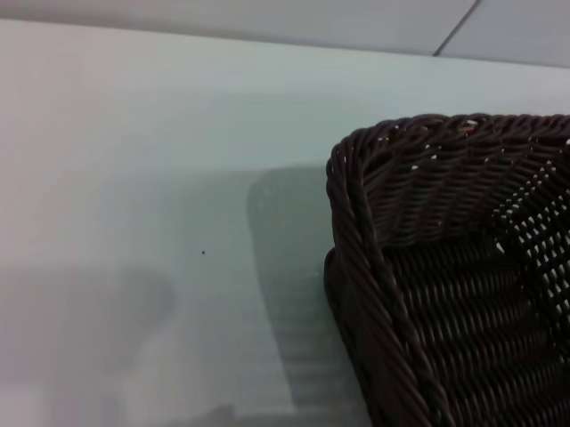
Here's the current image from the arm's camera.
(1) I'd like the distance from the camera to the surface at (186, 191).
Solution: Approx. 334 mm.
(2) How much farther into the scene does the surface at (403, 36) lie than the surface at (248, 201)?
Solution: Approx. 120 mm.
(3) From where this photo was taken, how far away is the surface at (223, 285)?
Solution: Approx. 311 mm.
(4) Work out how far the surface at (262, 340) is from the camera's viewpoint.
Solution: Approx. 302 mm.
